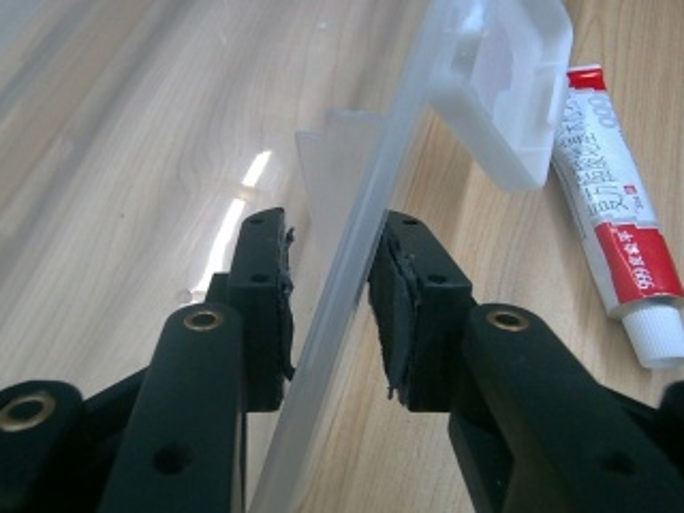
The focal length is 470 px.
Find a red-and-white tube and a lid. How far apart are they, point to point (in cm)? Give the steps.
Red-and-white tube: at (631, 266), depth ≈ 15.0 cm
Lid: at (655, 325), depth ≈ 14.5 cm
Offset in the image plane ≈ 1.9 cm
Depth offset = 15.0 - 14.5 = 0.5 cm
Distance = √(offset in the image plane² + depth offset²) = √(1.9² + 0.5²) = 2.0 cm
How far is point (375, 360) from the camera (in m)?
0.166
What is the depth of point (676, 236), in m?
0.172
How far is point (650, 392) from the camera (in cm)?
15.1
